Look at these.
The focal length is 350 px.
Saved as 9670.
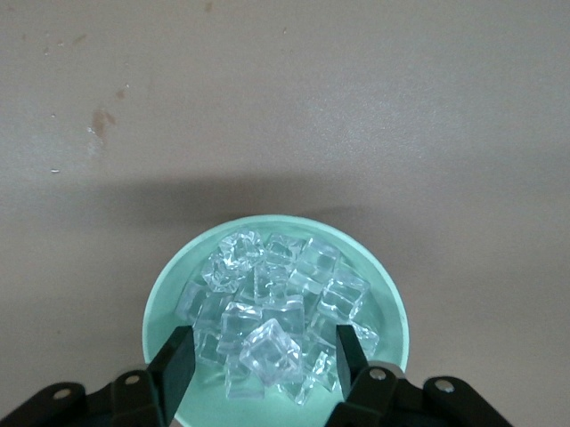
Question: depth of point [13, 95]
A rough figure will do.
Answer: Point [13, 95] sits about 8 inches away.

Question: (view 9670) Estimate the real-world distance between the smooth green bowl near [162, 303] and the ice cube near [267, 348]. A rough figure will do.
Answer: Close to 3 inches.

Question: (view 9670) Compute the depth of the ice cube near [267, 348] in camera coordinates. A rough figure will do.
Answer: Estimated at 8 inches.

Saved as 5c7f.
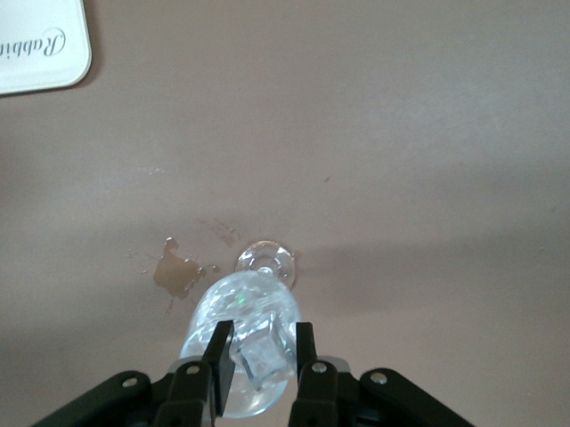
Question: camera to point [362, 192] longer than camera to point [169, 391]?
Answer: Yes.

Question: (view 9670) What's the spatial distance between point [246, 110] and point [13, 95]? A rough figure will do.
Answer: Around 6 inches.

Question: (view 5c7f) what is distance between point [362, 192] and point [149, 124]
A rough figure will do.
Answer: My estimate is 10 inches.

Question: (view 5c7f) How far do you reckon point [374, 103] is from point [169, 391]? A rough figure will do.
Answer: I get 13 inches.

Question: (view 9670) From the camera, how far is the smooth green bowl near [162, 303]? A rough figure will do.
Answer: About 7 inches.

